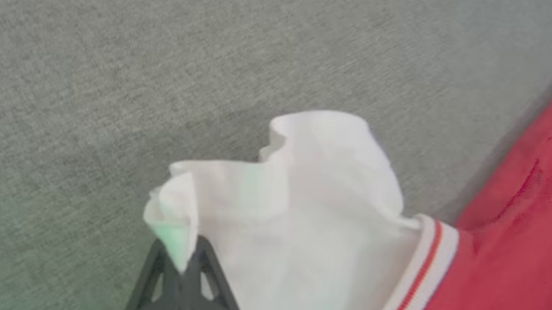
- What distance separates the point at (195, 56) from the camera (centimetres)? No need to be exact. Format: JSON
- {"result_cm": 16}
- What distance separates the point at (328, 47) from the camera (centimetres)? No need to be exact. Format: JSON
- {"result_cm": 20}
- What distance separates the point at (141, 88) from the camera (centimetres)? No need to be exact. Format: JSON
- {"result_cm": 15}
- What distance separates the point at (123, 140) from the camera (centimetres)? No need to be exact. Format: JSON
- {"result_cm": 13}
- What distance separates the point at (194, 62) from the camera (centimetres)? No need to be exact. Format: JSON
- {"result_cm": 16}
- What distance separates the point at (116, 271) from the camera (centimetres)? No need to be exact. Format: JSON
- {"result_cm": 12}
